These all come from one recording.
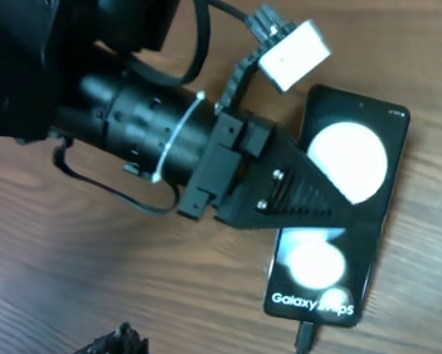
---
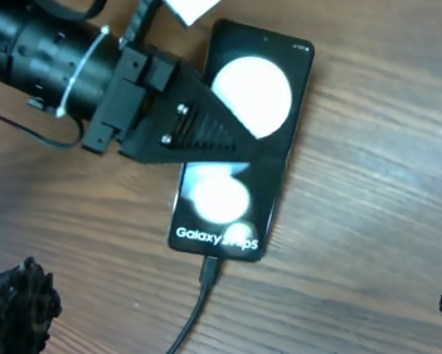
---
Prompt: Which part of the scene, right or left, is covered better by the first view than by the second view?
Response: Left.

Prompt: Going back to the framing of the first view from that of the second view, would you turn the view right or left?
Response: Left.

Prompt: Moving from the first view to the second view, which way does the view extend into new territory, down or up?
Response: Down.

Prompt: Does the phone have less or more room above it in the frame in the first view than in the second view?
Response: More.

